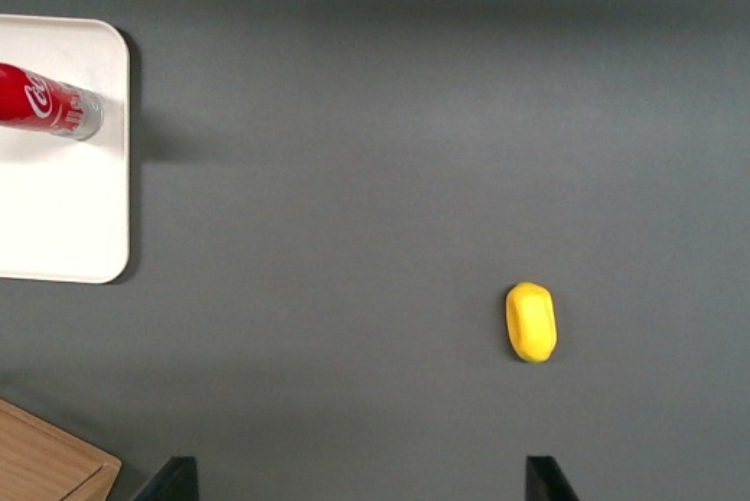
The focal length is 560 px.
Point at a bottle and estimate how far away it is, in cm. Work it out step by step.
Pixel: (10, 96)
Opposite edges: (3, 125), (17, 66)
Size in the image = √((17 − 3)² + (125 − 66)²) = 61 px
True size ≈ 5.0 cm
Depth = focal length × true size ÷ size in the image = 560 × 5.0 ÷ 61 = 45.9 cm
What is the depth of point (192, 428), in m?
0.614
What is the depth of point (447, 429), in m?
0.610
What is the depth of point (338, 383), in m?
0.605
